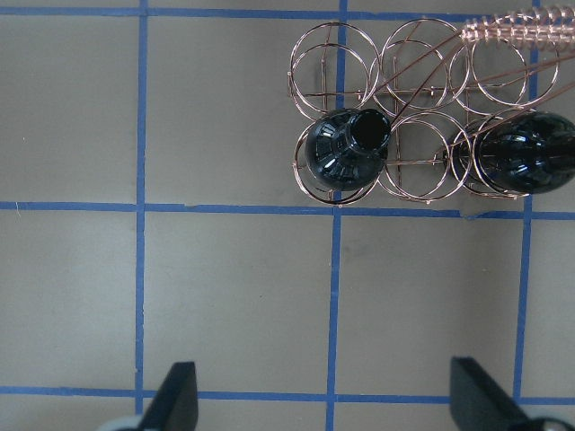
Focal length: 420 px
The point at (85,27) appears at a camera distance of 20 in.
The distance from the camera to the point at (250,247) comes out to 20 in.
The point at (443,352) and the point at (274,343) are 8 in apart.
